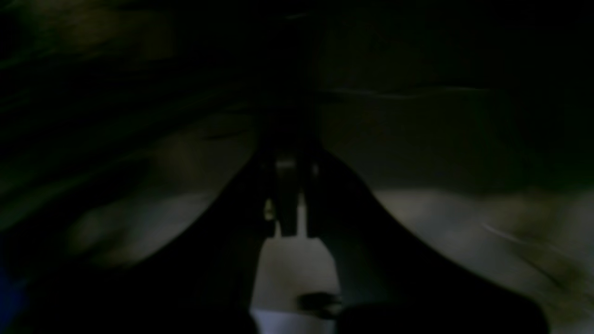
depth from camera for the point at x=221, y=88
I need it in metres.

0.12 metres.

